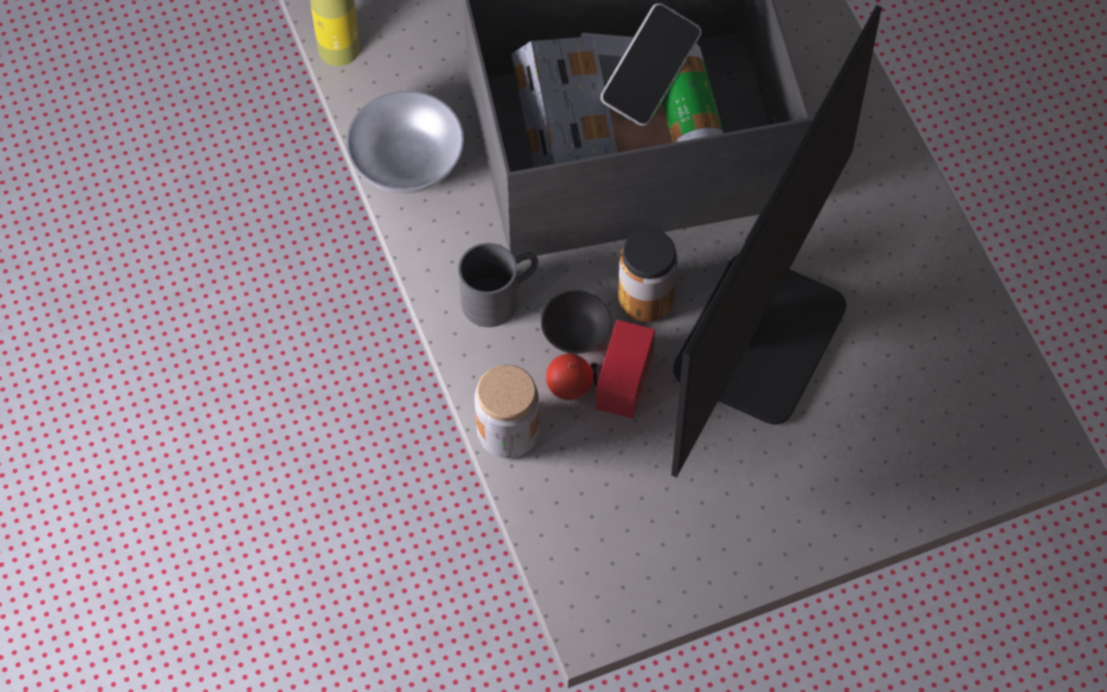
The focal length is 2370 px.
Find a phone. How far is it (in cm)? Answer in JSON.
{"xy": [650, 64], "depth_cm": 312.1}
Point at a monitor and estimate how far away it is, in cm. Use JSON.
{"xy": [761, 292], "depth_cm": 296.4}
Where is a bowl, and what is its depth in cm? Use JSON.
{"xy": [576, 322], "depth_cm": 316.3}
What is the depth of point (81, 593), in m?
3.79
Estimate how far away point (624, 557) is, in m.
3.01
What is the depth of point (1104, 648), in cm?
374.1
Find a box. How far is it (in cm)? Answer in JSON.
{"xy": [624, 368], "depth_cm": 306.3}
